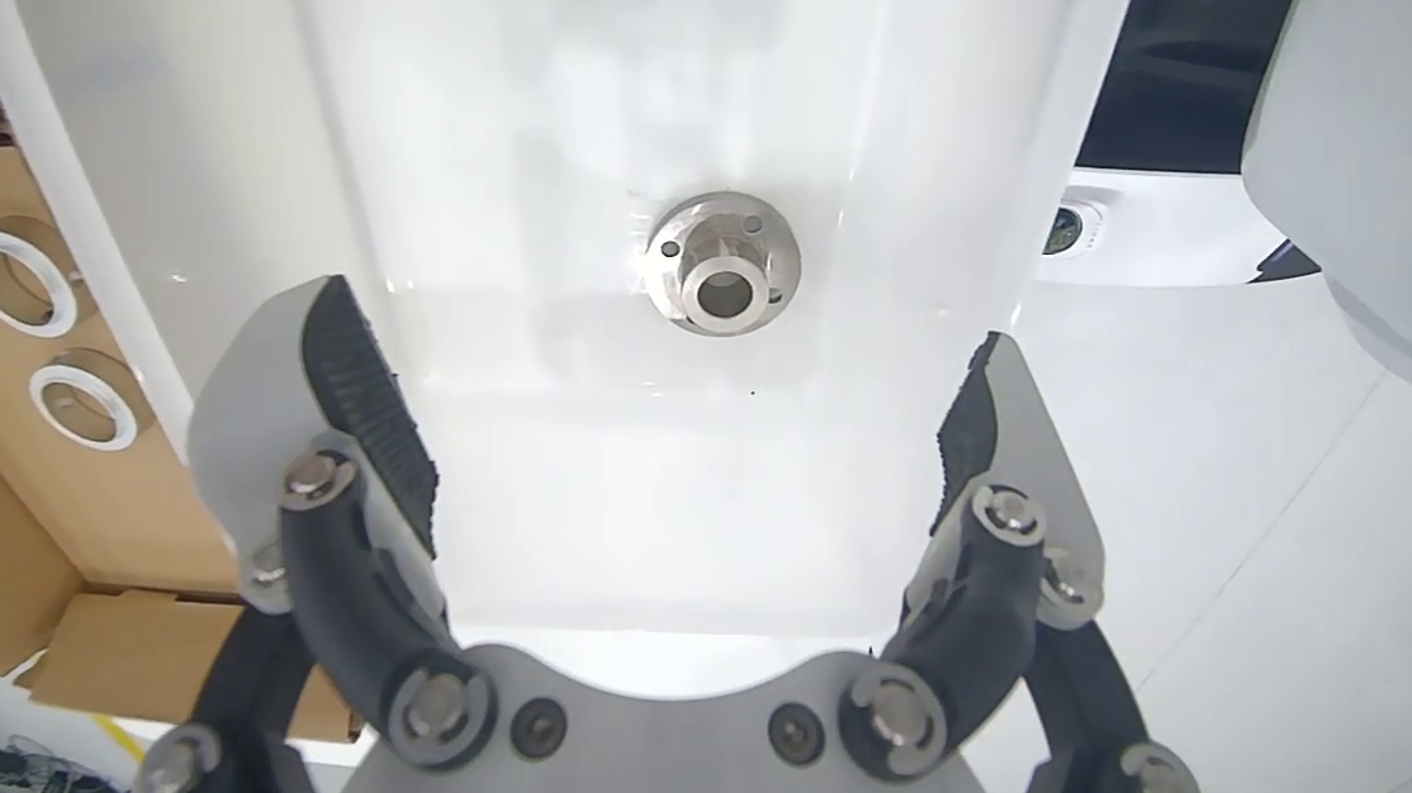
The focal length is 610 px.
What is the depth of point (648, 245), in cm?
22.3
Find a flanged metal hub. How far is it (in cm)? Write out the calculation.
Pixel: (721, 259)
Edge pixels: (645, 271), (799, 257)
Size in the image = sqrt((799 - 645)^2 + (271 - 257)^2) = 155 px
Real size: about 5.5 cm
Distance from the camera = focal length * real size / size in the image = 610 * 5.5 / 155 = 21.6 cm
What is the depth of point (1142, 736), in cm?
6.5
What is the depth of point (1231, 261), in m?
0.614
